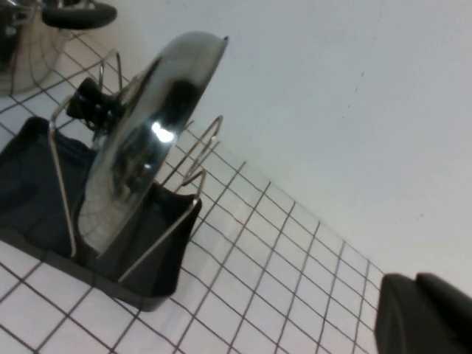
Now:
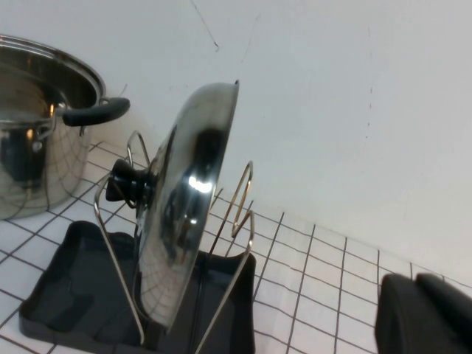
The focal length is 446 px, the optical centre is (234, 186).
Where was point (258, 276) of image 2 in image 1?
[201, 218]
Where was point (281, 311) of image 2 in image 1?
[212, 256]
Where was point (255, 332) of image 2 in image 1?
[182, 269]
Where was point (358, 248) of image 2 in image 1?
[302, 216]
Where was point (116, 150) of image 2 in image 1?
[98, 48]
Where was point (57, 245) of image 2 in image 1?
[12, 135]
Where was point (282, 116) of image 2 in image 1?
[272, 70]
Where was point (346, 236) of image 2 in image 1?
[295, 201]
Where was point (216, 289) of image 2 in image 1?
[157, 221]
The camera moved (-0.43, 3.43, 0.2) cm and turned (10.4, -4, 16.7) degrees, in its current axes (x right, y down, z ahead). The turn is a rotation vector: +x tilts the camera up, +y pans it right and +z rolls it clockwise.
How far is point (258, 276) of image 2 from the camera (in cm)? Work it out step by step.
In image 1: (201, 218)
Lens distortion: small
Corrected for the turn = (201, 218) rotated by (-10.4, 4, -16.7) degrees = (254, 304)
Shift in y = 304 - 276 = 28 px
Pixels from centre = 304 - 186 = 118 px
Depth = (focal length * move down - pixels from centre * move ahead) / shift = (446 * 3.43 - 118 * 0.2) / 28 = (1529.78 - 23.6) / 28 = 1506.18 / 28 = 53.8 cm
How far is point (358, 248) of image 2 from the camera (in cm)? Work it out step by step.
In image 1: (302, 216)
Lens distortion: small
Corrected for the turn = (302, 216) rotated by (-10.4, 4, -16.7) degrees = (354, 272)
Shift in y = 272 - 248 = 24 px
Pixels from centre = 272 - 186 = 86 px
Depth = (focal length * move down - pixels from centre * move ahead) / shift = (446 * 3.43 - 86 * 0.2) / 24 = (1529.78 - 17.2) / 24 = 1512.58 / 24 = 63.0 cm
